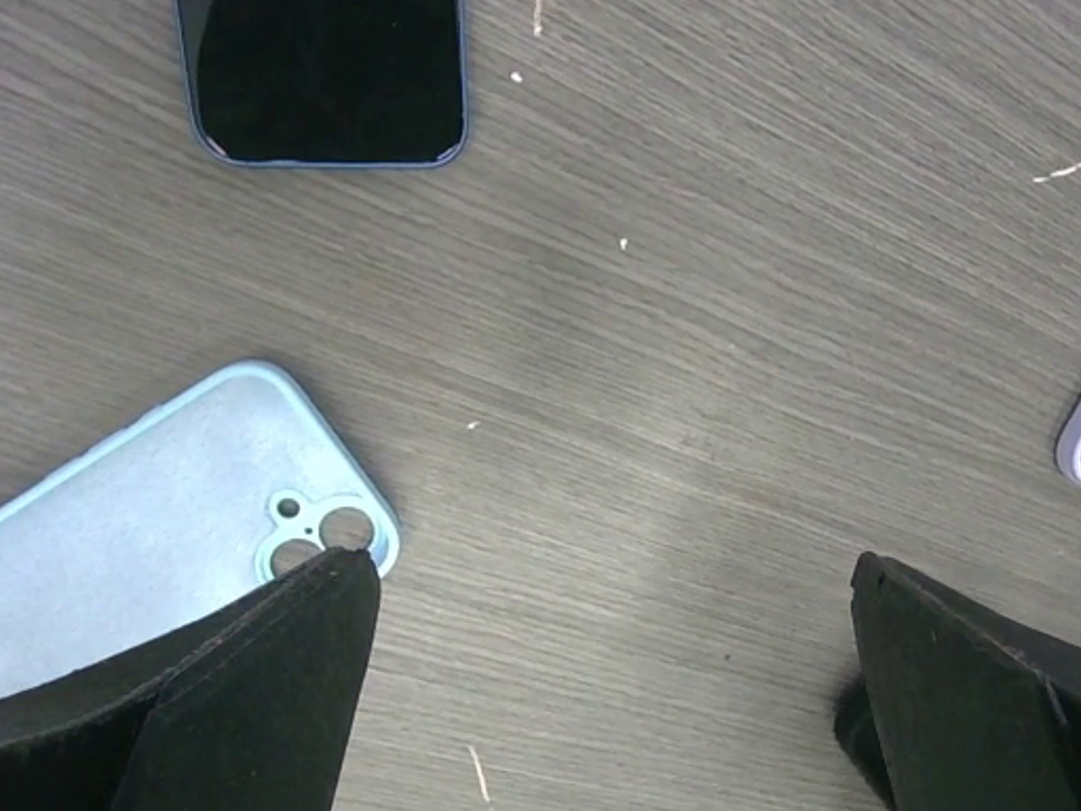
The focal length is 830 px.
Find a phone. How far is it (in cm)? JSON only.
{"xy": [317, 62], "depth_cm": 21.5}
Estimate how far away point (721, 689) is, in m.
0.307
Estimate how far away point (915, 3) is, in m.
0.259
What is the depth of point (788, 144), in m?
0.260
